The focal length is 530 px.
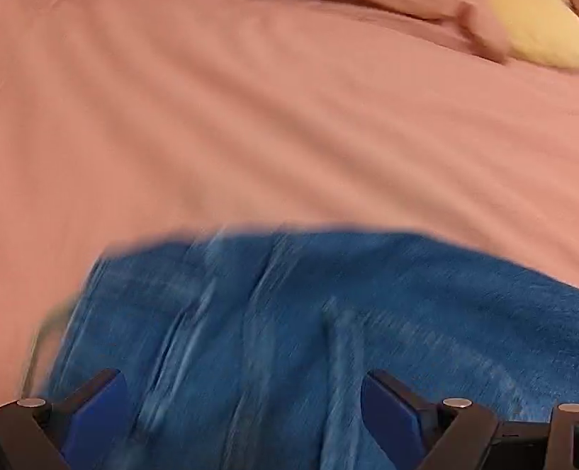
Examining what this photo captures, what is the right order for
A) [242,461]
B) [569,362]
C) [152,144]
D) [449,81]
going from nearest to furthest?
[242,461] < [569,362] < [152,144] < [449,81]

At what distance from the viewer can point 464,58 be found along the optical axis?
539mm

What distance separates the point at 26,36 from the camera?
1.365 feet

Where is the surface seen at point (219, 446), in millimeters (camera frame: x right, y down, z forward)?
(-32, 99, 234)

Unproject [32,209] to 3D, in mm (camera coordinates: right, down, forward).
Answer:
(-164, -18, 313)

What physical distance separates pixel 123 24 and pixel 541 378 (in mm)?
448

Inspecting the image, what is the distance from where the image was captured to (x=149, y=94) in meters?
0.401

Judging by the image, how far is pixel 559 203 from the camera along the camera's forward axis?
431 millimetres

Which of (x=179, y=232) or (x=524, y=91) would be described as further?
(x=524, y=91)

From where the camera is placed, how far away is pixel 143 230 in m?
0.323

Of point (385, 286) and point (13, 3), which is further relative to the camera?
point (13, 3)

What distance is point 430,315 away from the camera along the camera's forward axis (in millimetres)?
295

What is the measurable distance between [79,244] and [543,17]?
0.639m

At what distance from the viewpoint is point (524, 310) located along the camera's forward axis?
0.306m

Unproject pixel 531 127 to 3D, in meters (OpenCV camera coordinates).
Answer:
(0.243, -0.109, 0.489)

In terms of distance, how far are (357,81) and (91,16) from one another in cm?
25.8

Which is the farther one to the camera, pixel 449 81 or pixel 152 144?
pixel 449 81

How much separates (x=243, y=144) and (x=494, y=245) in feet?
0.661

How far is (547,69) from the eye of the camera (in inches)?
22.79

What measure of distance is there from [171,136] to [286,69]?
0.138m

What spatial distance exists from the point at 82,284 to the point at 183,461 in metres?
0.123

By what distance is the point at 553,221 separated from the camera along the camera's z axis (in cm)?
41.3

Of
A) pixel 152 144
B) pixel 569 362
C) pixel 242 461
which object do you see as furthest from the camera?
pixel 152 144
